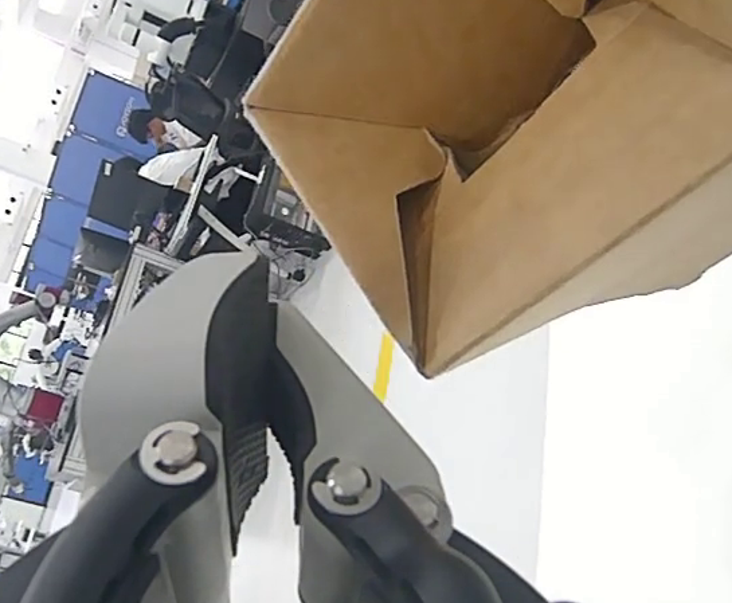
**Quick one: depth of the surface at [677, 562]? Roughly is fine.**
0.52 metres

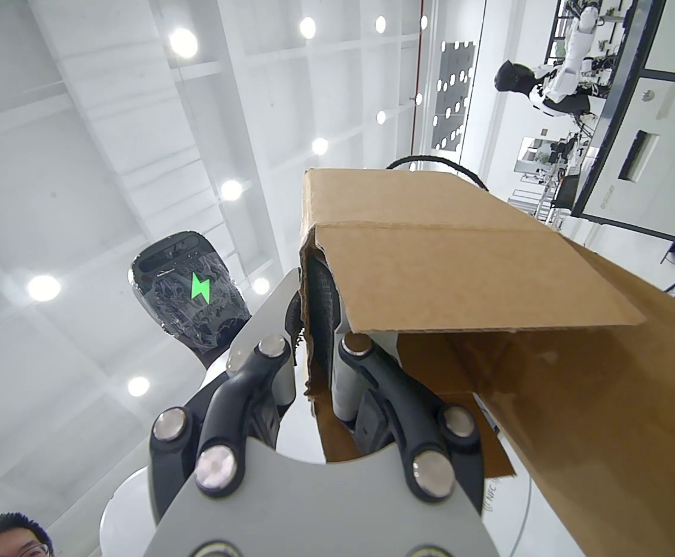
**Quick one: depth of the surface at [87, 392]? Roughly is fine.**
3.08 metres

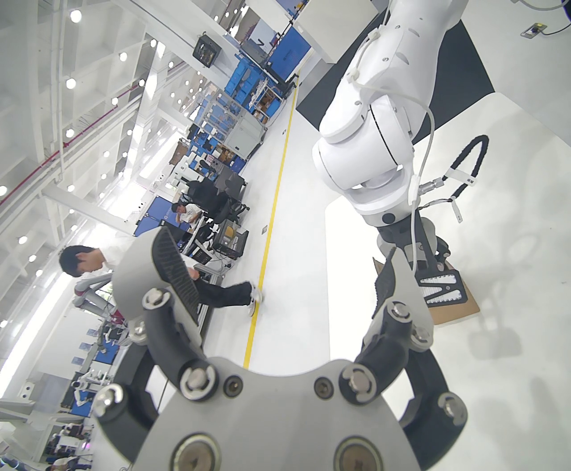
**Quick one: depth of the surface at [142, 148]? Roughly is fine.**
7.23 metres

